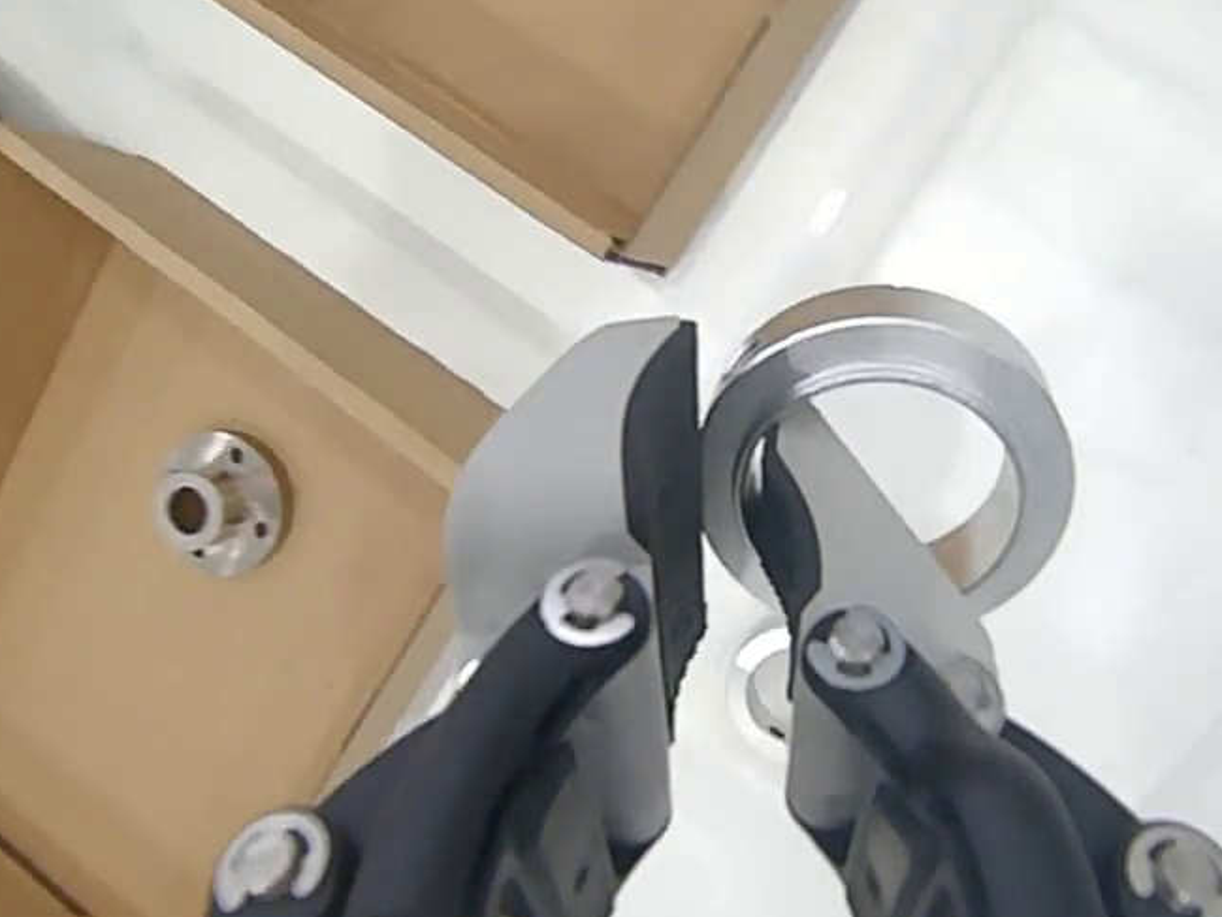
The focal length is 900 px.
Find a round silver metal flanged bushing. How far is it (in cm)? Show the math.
Location: (223, 496)
Edges: (175, 549), (269, 456)
Size in pixels = √((269 − 175)² + (549 − 456)²) = 132 px
True size ≈ 4.8 cm
Depth = focal length × true size / size in pixels = 900 × 4.8 / 132 = 32.7 cm
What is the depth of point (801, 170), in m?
0.305
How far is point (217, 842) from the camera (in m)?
0.367
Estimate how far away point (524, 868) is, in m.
0.075
